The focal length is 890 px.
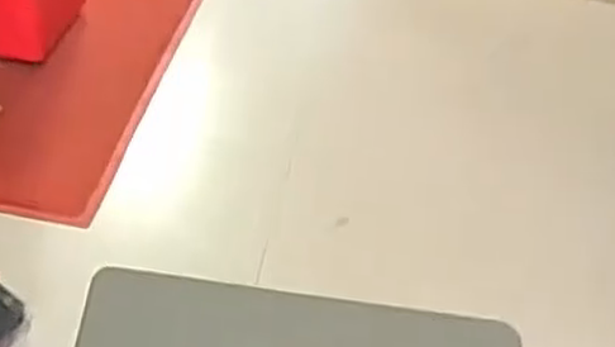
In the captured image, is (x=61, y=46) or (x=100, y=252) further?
(x=61, y=46)

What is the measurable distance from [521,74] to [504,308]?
53.2 centimetres

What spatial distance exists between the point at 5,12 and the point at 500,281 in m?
1.114

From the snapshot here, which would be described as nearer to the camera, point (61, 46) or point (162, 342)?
point (162, 342)

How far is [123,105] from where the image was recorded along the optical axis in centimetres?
181.4

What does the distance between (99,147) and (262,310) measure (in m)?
0.931

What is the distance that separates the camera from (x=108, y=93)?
1833 millimetres

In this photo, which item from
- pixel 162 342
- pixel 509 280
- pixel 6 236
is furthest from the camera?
pixel 509 280

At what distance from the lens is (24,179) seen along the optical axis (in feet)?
5.308

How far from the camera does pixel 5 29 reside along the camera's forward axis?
177.4cm

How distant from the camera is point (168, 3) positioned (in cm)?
208.0

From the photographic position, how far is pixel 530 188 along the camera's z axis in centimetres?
185.5

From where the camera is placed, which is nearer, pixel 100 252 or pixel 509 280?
pixel 100 252

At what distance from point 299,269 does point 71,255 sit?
37.4cm

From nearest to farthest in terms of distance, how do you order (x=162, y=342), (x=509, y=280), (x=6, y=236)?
(x=162, y=342)
(x=6, y=236)
(x=509, y=280)

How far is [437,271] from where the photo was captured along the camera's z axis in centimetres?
171.2

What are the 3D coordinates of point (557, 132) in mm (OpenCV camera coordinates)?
(498, -86, 1881)

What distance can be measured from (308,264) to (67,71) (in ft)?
2.328

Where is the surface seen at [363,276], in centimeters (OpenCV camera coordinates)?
(9.3, 17.5, 157.9)

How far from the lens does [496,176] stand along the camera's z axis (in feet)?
6.074

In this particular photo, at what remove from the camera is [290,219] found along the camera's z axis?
1.555 m

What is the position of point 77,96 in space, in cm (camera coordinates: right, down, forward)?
(-47.7, -15.8, 181.0)

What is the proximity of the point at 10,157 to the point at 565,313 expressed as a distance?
1.103 m
